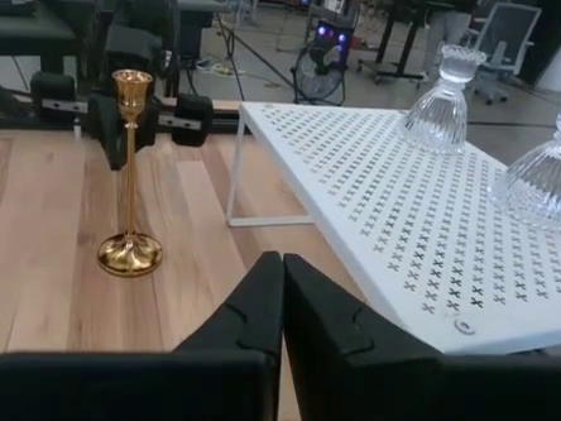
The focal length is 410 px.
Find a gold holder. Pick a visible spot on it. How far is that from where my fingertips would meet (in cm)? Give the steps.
Where the fingertips would meet: pixel (283, 270), depth ≈ 10.9 cm
Gold holder: pixel (132, 253), depth ≈ 41.8 cm
Ahead = object depth - fingertip depth = 41.8 - 10.9 = 30.9 cm
Right of the fingertips ≈ -12.4 cm
Down from the fingertips ≈ 3.6 cm
Distance = sqrt(ahead^2 + right^2 + down^2) = sqrt(30.9^2 + (-12.4)^2 + 3.6^2) = 33.5 cm
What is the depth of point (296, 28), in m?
4.440
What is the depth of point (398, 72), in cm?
433.7
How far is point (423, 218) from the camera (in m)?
0.282
